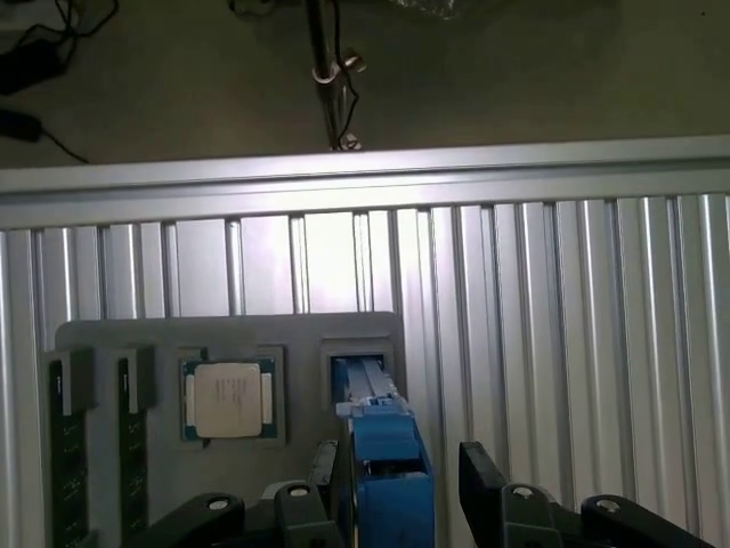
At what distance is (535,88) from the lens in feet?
3.650

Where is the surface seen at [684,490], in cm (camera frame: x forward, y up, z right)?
(27.9, -13.3, 20.2)

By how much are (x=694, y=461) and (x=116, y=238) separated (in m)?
0.386

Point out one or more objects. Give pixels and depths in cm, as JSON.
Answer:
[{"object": "holder", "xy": [114, 338], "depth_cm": 26.6}, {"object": "disk", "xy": [387, 456], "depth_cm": 11.5}, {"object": "chip", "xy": [232, 401], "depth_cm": 25.3}]

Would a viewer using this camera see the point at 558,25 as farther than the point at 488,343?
Yes

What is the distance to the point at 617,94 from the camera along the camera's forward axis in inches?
44.27

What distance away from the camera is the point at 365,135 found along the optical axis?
108.6cm

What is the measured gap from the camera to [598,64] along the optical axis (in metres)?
1.127

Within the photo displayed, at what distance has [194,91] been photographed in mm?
1091

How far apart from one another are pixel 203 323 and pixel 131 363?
0.144 ft

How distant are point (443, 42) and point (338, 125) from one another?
26.95 inches

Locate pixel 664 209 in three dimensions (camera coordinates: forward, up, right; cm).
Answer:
(28.6, 4.5, 19.3)

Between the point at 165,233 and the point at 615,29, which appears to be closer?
the point at 165,233

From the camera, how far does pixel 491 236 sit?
281 millimetres

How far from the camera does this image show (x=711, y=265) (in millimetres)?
286

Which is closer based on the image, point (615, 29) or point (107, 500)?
point (107, 500)

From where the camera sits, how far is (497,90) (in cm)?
110.6

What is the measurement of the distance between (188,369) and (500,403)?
188 mm
